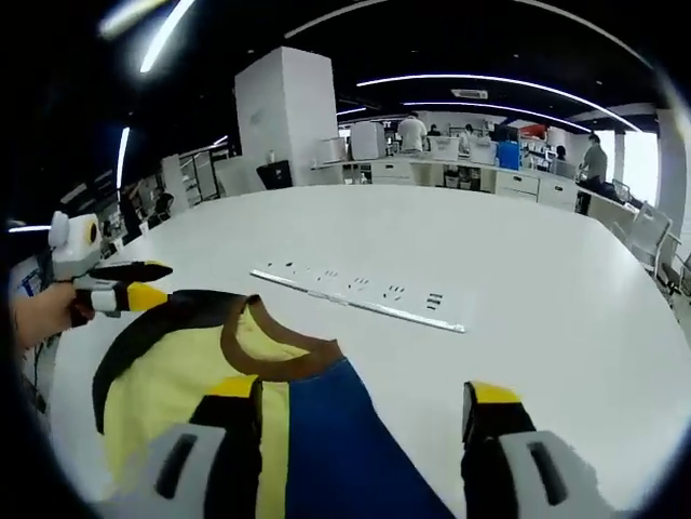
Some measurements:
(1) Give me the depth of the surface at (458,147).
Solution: 1.66 m
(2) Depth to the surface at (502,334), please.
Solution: 0.17 m
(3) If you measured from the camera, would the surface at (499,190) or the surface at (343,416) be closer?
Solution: The surface at (343,416)
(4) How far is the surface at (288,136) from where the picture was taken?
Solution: 2.22 m
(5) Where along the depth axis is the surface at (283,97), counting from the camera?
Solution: 1.97 m
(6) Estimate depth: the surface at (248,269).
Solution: 0.33 m
